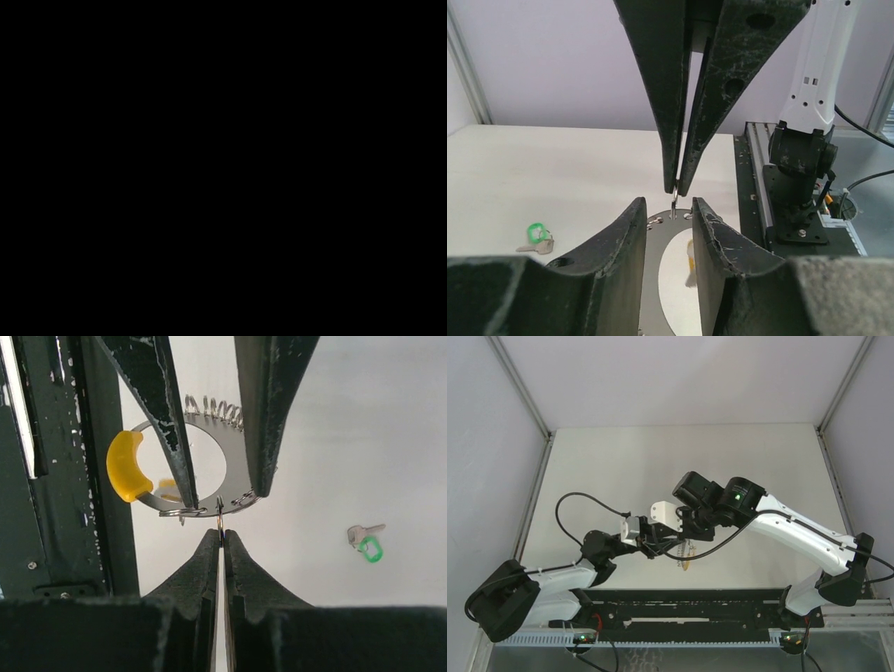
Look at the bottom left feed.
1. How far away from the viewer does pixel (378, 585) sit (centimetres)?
approximately 47.6 cm
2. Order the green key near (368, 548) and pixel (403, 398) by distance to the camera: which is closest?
pixel (403, 398)
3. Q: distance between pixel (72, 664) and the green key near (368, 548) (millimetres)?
approximately 465 mm
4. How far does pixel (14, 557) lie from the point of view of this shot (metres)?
approximately 0.375 m
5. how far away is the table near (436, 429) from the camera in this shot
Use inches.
approximately 15.4 in
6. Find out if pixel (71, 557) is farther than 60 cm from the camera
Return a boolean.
false
